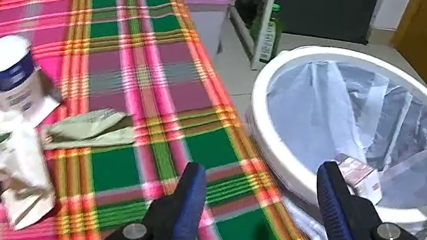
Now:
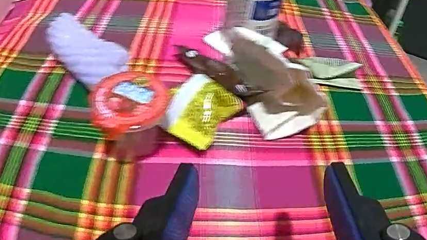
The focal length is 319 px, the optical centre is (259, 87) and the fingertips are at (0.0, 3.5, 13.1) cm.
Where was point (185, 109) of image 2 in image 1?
out of view
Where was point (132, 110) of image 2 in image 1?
out of view
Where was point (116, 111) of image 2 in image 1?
out of view
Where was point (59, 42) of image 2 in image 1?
out of view
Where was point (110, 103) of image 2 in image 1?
out of view
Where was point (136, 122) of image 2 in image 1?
out of view
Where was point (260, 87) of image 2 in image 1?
out of view
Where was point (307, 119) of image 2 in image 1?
[46, 204]
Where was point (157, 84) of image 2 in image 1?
out of view
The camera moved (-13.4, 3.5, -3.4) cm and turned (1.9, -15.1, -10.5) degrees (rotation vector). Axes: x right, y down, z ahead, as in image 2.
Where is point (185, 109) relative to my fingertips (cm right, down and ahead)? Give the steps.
In image 1: out of view, so can't triangulate
Depth by eye: about 19.8 cm
Right of the camera = (x - centre x) * depth / focal length = (185 - 259) * 19.8 / 319 = -4.6 cm
Down from the camera = (y - centre y) * depth / focal length = (109 - 87) * 19.8 / 319 = 1.4 cm
From the fingertips = (right, down, depth) - fingertips = (-4.6, 1.4, 19.8) - (0.0, 3.5, 13.1) = (-4.6, -2.1, 6.7) cm
Is that point where the fingertips would close? no
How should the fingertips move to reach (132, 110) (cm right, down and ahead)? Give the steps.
In image 1: out of view, so can't triangulate
Depth by eye: about 15.7 cm
Right of the camera: about -6.6 cm
Down from the camera: about 1.2 cm
From the fingertips = (right, down, depth) - fingertips = (-6.6, 1.2, 15.7) - (0.0, 3.5, 13.1) = (-6.6, -2.3, 2.6) cm
Is that point where the fingertips would close? no
